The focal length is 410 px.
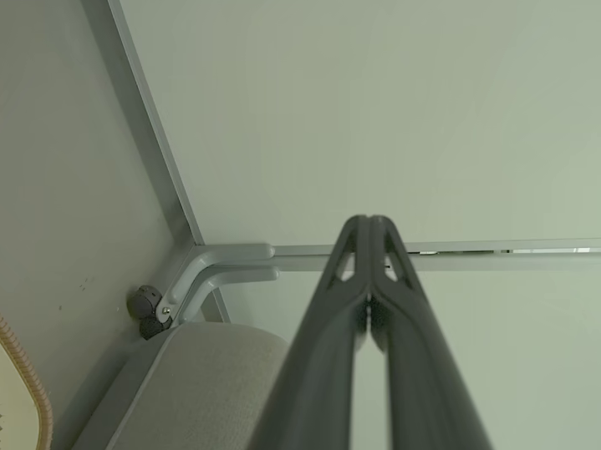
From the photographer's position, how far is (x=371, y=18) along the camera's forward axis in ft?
2.030

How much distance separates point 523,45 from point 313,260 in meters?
0.601

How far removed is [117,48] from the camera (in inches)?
30.63

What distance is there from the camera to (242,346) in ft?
2.401

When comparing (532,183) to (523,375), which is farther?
(523,375)

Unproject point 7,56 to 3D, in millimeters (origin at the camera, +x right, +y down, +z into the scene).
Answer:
(-394, -229, 583)

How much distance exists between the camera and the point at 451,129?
702 millimetres

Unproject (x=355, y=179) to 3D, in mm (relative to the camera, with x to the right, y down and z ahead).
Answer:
(111, -91, 799)

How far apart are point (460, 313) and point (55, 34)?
0.973m

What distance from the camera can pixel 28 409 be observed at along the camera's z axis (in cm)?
45.5

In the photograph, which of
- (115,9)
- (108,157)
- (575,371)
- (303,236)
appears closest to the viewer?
(115,9)

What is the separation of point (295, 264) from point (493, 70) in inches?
22.81

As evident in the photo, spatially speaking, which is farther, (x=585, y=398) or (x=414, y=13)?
(x=585, y=398)

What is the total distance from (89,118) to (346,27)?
461mm

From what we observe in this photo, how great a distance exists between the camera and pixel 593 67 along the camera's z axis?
59.1 cm

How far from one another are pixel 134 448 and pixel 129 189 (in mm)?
457

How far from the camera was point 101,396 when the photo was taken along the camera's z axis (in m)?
0.761

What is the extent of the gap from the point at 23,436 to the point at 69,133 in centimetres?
44.3

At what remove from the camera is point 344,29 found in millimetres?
637

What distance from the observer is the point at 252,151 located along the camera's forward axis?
31.57 inches

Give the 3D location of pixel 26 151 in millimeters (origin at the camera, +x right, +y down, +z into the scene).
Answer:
(-383, -105, 616)

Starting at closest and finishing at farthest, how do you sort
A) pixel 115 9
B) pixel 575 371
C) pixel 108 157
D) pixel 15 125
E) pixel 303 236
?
pixel 15 125 → pixel 115 9 → pixel 108 157 → pixel 303 236 → pixel 575 371

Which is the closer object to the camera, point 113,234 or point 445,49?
point 445,49
